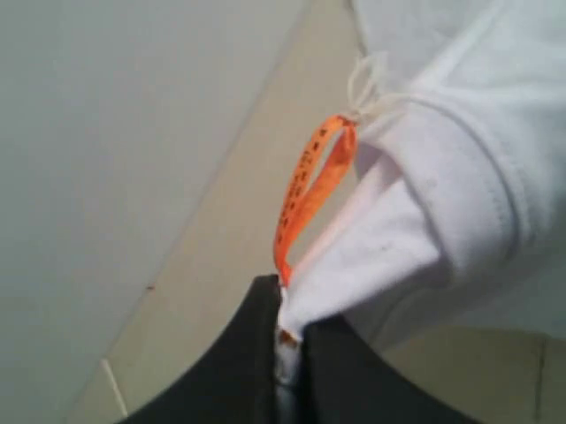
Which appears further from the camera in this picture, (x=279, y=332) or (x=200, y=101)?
(x=200, y=101)

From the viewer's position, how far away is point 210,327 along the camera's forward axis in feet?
1.57

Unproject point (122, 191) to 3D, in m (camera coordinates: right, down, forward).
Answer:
(-0.165, -0.001, 0.454)

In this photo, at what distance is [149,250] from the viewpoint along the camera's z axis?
0.53 m

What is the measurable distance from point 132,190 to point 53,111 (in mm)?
115

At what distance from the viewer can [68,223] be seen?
44.1 centimetres

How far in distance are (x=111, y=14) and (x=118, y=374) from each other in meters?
0.44

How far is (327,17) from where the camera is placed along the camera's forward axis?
1.519 ft

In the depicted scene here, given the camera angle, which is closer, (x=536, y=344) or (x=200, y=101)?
(x=536, y=344)

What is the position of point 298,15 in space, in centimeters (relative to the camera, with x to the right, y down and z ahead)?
(1.8, -18.6, 46.0)

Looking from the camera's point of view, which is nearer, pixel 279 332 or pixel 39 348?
pixel 279 332

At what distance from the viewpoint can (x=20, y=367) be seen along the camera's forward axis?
52.1 centimetres

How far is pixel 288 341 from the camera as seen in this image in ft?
0.29

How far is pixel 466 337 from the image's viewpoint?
0.994 feet

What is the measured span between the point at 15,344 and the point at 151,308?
0.490ft

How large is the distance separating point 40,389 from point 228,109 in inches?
17.20

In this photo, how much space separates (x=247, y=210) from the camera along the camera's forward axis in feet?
1.58

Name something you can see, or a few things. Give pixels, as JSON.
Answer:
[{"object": "collar cloth", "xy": [424, 230]}, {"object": "orange neck tag", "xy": [309, 190]}]
